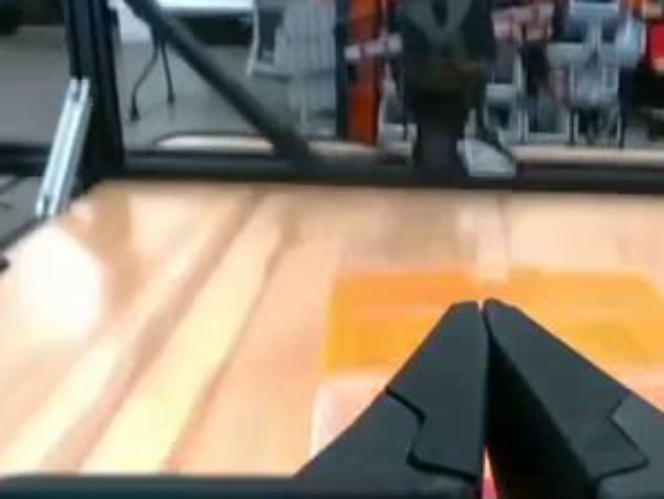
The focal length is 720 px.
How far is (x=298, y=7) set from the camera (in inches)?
103.23

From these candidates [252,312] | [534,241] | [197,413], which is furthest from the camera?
[534,241]

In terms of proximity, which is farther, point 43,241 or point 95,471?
point 43,241

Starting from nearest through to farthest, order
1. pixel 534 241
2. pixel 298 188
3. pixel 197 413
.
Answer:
pixel 197 413, pixel 534 241, pixel 298 188

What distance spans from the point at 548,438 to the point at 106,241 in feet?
1.969

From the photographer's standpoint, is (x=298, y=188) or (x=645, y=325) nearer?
(x=645, y=325)

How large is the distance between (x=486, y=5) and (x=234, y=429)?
366mm

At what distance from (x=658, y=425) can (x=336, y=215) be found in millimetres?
619

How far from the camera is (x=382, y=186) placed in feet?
2.461

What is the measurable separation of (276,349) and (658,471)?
410 millimetres

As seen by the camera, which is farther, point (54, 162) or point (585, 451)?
point (54, 162)

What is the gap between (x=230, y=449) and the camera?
375 mm

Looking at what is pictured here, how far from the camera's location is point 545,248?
1.945 ft

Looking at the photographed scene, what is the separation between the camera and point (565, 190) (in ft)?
2.379

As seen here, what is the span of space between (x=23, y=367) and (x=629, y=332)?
1.234 feet

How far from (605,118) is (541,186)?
157.2 cm

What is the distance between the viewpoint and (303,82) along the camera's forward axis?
270.2 centimetres

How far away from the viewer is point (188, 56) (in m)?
0.726

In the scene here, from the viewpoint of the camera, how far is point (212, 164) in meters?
0.782

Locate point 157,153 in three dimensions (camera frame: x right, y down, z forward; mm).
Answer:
(-192, -108, 815)

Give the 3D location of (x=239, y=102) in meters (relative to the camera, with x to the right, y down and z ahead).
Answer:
(-0.093, -0.151, 0.737)

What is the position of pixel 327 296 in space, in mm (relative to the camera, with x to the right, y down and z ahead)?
(-2, 34, 524)

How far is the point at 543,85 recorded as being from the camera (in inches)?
84.59
